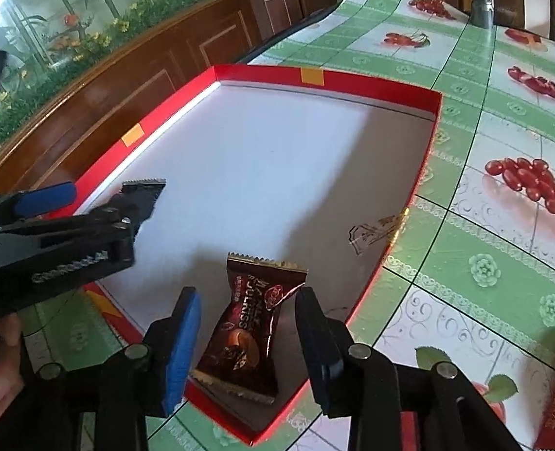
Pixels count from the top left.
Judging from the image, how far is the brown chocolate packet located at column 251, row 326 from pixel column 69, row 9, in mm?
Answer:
1086 millimetres
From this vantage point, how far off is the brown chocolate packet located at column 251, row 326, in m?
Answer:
0.140 metres
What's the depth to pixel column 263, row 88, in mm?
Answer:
301 millimetres
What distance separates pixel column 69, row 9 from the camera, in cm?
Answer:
60.1 centimetres
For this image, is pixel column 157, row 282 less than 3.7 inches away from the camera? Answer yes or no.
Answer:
no
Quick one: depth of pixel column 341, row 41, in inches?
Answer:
14.3 inches
